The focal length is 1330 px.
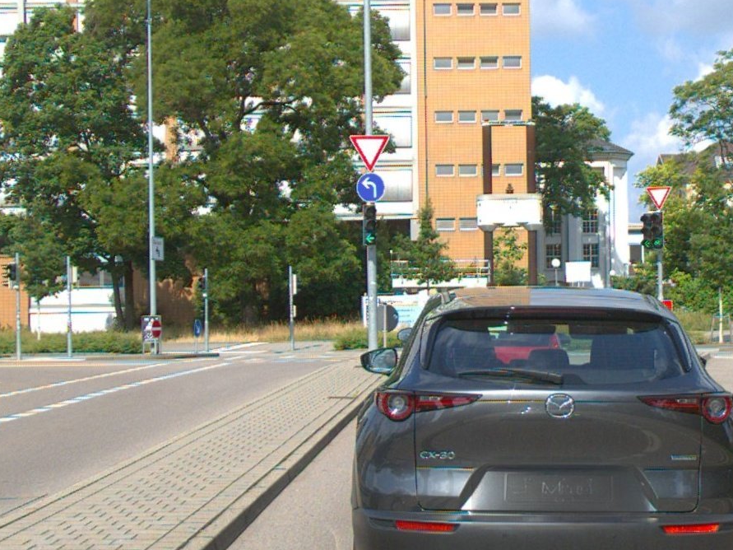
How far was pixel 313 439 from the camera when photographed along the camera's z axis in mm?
12851

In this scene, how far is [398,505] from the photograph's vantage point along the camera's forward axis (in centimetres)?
538

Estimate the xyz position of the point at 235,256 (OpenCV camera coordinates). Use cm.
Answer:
(-637, -86, 6608)

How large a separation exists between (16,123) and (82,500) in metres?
59.6

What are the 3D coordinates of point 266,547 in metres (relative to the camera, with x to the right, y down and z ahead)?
(-0.60, 1.56, 8.08)

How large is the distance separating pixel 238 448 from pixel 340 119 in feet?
210

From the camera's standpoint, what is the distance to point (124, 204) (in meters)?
64.2

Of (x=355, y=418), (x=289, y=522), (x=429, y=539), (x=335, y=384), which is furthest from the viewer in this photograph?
(x=335, y=384)

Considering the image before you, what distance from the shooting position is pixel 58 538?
7755mm

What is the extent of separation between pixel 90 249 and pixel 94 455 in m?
58.5

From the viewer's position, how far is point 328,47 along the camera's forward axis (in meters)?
70.1

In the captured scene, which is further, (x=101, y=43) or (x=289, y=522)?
(x=101, y=43)

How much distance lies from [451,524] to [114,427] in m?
11.2

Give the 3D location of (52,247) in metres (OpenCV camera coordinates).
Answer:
(-14.13, -1.18, 61.81)

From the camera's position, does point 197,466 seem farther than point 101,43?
No

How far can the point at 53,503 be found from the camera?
9.06 m

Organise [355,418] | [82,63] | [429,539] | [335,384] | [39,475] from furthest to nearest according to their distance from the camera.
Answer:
[82,63] → [335,384] → [355,418] → [39,475] → [429,539]

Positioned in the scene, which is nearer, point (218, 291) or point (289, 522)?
point (289, 522)

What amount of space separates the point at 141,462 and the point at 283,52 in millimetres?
57247

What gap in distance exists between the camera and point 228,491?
9.55 metres

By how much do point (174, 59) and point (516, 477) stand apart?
208ft

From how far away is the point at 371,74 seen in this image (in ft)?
229

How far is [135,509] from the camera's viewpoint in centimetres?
877
